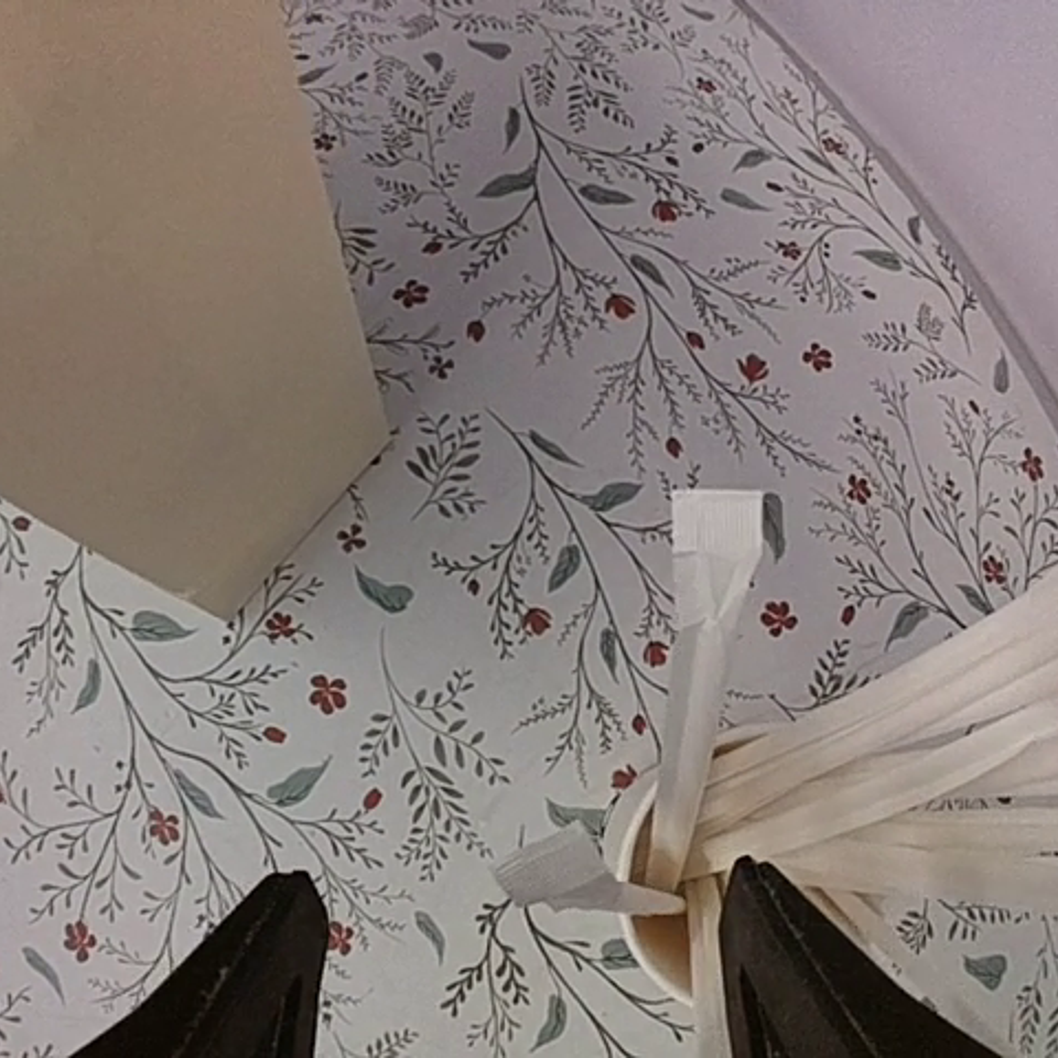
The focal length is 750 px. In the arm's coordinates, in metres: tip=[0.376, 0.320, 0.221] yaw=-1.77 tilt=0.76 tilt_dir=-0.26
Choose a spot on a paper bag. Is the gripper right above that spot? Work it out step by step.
Paper bag: pixel (71, 265)
Spot straight below the gripper: (488, 813)
Error right in the image ≈ -0.085 m
Error up in the image ≈ 0.111 m
Image right, in the arm's axes = (cos(yaw), sin(yaw)) = (cos(-1.77), sin(-1.77)) = (-0.198, -0.980)
Image up, in the arm's axes = (-sin(yaw), cos(yaw)) = (0.980, -0.198)
Move = error right × image right + error up × image up = -0.085 × (-0.198, -0.980) + 0.111 × (0.980, -0.198) = (0.126, 0.061) m
New position = tip + move = (0.376, 0.320) + (0.126, 0.061) = (0.502, 0.381) m
Distance to move = √(0.126² + 0.061²) = 0.140 m
Lined up (within 0.02 m)? 0.140 ≥ 0.02, so no
